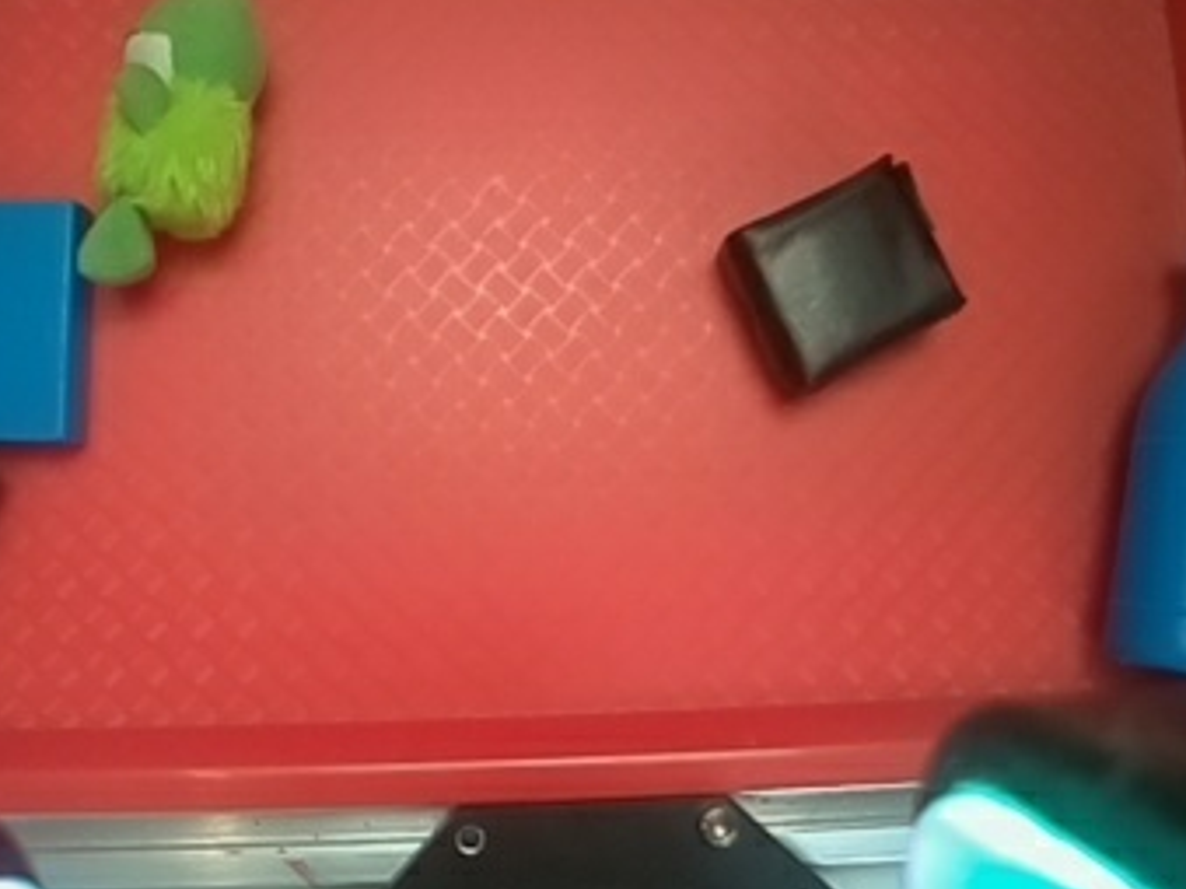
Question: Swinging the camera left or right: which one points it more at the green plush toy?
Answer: left

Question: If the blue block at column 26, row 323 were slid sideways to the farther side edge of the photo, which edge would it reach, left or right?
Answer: right

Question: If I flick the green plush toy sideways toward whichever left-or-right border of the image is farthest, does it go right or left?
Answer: right

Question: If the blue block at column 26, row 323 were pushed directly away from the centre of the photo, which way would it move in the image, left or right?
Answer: left

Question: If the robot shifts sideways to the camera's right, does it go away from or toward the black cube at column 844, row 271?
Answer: toward

